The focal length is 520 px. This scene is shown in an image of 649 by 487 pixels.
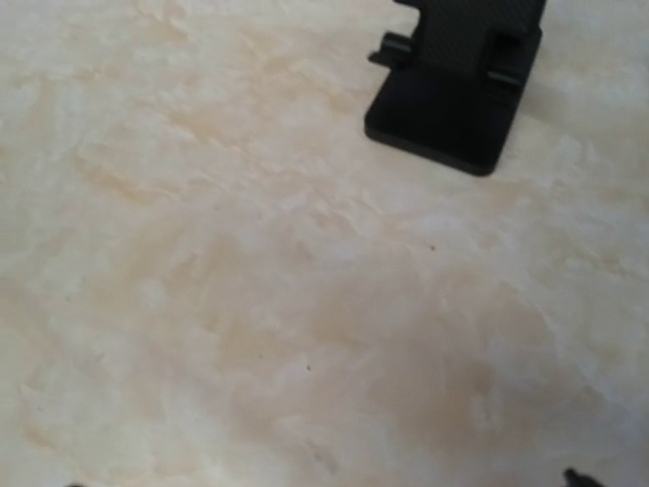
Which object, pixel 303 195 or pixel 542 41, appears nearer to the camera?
pixel 303 195

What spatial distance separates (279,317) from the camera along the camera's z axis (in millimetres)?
224

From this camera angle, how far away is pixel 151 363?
219 mm

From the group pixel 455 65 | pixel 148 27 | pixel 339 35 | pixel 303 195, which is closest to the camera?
pixel 455 65

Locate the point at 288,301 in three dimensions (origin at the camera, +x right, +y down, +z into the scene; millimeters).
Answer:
(-14, 26, 227)

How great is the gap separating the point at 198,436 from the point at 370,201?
13.1 centimetres

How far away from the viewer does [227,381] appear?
213mm

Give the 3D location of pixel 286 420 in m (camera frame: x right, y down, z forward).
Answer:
(-0.013, 0.072, 0.204)

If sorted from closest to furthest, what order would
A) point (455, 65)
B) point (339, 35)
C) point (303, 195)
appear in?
1. point (455, 65)
2. point (303, 195)
3. point (339, 35)

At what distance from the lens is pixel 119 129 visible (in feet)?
0.926

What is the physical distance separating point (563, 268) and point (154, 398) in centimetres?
19.0

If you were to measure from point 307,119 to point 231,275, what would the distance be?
9.5 centimetres

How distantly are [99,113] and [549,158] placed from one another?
9.96 inches

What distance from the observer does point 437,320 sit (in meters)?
0.216

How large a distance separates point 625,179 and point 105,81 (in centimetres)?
30.2

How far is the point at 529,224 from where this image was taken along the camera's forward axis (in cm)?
23.2

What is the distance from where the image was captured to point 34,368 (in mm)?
223

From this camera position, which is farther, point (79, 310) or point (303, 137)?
point (303, 137)

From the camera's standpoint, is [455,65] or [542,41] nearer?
[455,65]

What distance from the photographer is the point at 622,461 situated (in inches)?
7.16

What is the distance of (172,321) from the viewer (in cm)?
22.8

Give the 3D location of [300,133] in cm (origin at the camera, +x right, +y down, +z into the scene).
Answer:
(-1.0, -5.8, 26.7)

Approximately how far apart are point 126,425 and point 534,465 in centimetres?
17.0
